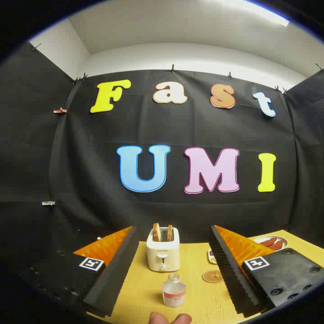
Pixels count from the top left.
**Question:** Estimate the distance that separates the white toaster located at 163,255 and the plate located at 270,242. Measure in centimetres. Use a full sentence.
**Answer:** The plate located at 270,242 lies at a distance from the white toaster located at 163,255 of about 56.3 centimeters.

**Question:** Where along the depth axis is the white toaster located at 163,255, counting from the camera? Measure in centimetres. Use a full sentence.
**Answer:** The white toaster located at 163,255 sits 38.8 centimeters from the camera.

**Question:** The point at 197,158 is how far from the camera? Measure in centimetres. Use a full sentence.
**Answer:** The image puts the point at 197,158 at a depth of 81.9 centimeters.

